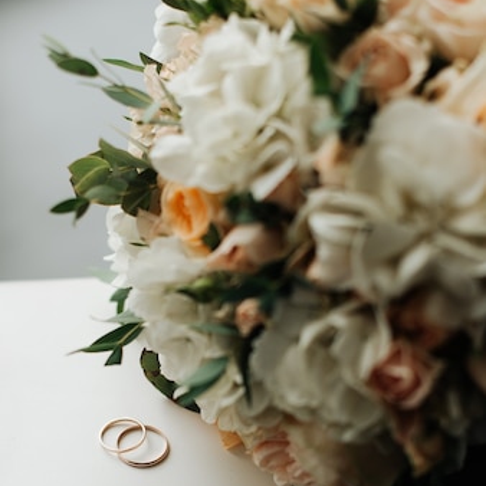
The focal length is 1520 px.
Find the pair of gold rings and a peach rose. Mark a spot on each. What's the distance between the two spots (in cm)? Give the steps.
Pair of gold rings: pixel (137, 442), depth ≈ 67.8 cm
Peach rose: pixel (327, 462), depth ≈ 56.5 cm
Offset across the image ≈ 7.4 cm
Depth offset = 67.8 − 56.5 = 11.3 cm
Straight-line distance = √(offset across the image² + depth offset²) = √(7.4² + 11.3²) = 13.5 cm
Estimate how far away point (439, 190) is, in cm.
50.5
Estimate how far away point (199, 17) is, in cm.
57.6
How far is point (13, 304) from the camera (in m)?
0.757
